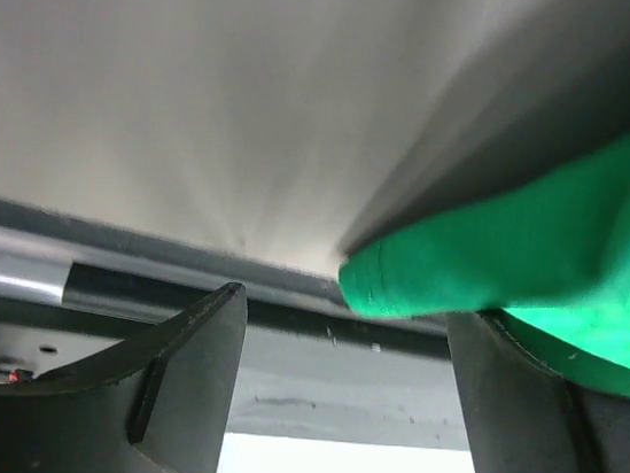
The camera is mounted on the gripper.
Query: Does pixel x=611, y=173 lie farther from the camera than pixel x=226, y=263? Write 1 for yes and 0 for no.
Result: 0
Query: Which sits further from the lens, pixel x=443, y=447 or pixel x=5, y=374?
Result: Pixel x=443, y=447.
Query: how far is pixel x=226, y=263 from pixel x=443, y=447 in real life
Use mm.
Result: Around 235 mm.
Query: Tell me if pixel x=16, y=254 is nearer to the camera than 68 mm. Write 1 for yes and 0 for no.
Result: 0
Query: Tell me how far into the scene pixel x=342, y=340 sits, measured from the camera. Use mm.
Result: Around 198 mm.
